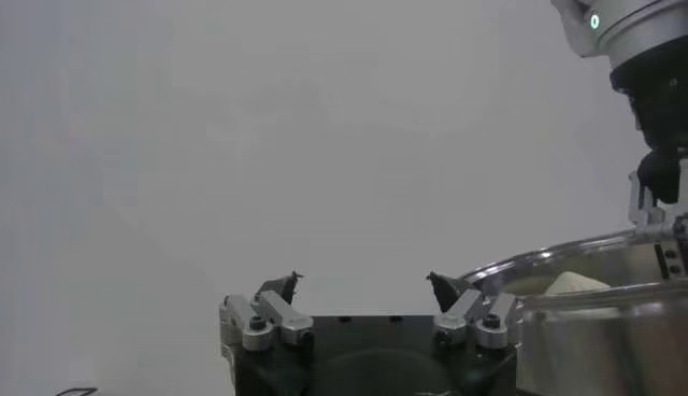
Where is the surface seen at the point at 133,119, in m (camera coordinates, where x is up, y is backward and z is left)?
(0.144, -0.605, 0.361)

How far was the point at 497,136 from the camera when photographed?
2.256ft

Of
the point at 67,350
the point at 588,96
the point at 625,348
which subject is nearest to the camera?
the point at 625,348

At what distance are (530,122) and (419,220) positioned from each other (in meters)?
0.30

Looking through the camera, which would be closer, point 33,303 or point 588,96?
point 33,303

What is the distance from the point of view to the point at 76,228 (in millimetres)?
585

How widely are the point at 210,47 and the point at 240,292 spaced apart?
1.418 ft

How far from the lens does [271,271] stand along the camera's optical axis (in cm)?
61.7

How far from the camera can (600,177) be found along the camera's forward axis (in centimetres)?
70.8

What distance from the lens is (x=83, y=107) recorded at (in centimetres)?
59.6

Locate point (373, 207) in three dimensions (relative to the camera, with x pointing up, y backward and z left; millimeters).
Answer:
(-6, -648, -54)

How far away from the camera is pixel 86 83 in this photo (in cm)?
59.8

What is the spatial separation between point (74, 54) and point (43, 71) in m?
0.06

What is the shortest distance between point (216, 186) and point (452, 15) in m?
0.55

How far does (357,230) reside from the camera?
0.64 m

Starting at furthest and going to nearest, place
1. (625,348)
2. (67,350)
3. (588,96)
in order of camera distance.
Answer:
(588,96) → (67,350) → (625,348)

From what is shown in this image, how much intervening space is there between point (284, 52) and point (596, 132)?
635 mm

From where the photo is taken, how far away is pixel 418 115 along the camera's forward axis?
0.67 meters

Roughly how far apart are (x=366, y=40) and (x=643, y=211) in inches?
21.45

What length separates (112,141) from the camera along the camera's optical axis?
1.965ft

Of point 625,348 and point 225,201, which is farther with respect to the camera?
point 225,201

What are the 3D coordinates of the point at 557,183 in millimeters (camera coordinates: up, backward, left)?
(40, -697, -422)
